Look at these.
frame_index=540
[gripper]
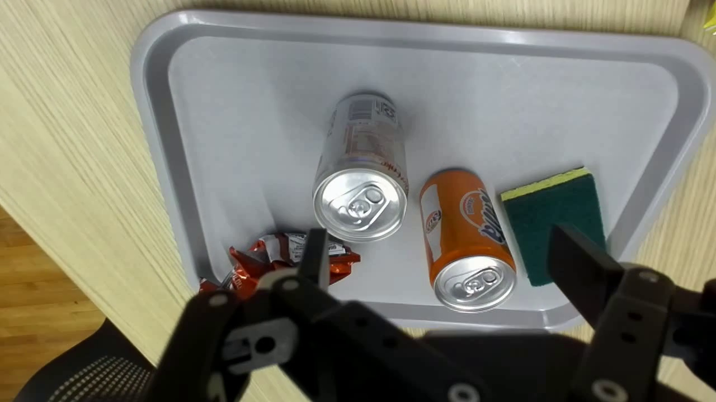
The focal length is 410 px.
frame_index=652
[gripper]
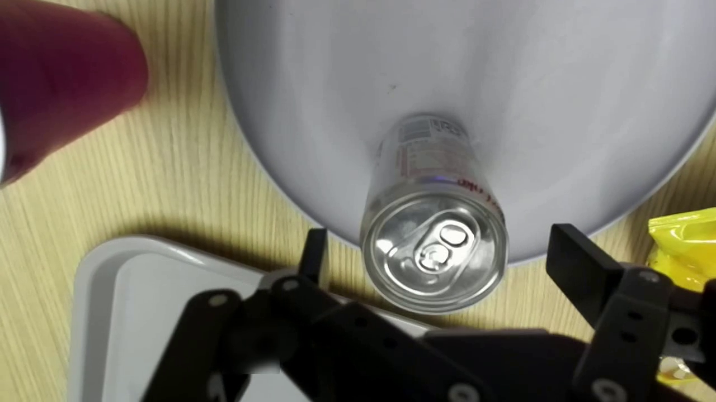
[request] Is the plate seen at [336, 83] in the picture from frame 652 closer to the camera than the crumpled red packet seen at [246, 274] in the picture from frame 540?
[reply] yes
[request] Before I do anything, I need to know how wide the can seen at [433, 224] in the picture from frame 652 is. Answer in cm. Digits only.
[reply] 5.2
